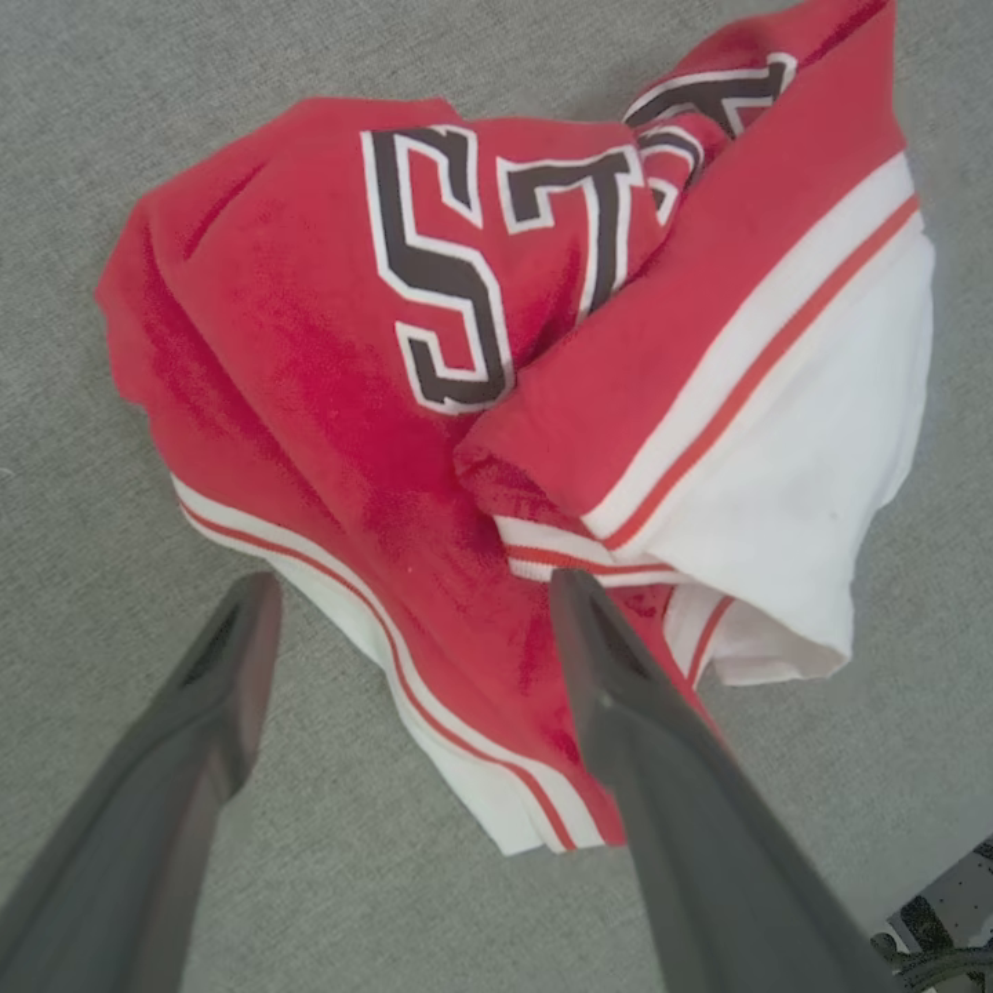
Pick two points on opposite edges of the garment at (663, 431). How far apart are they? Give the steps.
True size ~ 16.7 cm
Endpoints: (194, 525), (923, 380)
Apparent size = sqrt((923 - 194)**2 + (525 - 380)**2) = 743 px
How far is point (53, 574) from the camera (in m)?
0.18
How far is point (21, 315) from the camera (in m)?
0.18
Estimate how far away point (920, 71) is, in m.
0.21
